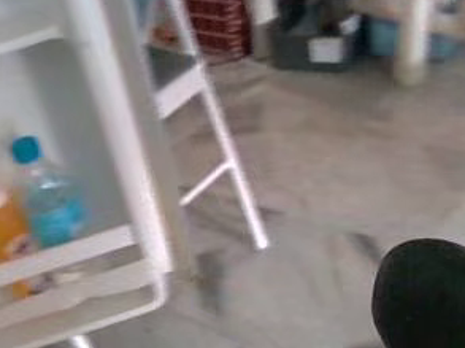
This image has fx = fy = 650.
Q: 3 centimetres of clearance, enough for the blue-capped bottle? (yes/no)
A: no
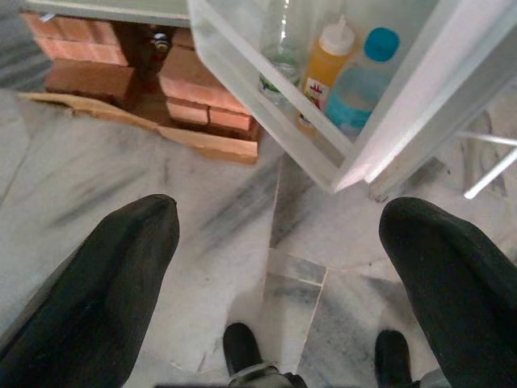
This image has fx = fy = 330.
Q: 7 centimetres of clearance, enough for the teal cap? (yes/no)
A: yes
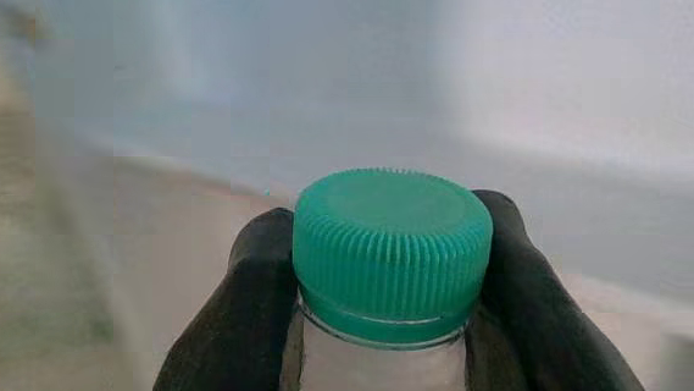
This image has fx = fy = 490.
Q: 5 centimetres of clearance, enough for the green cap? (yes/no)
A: yes
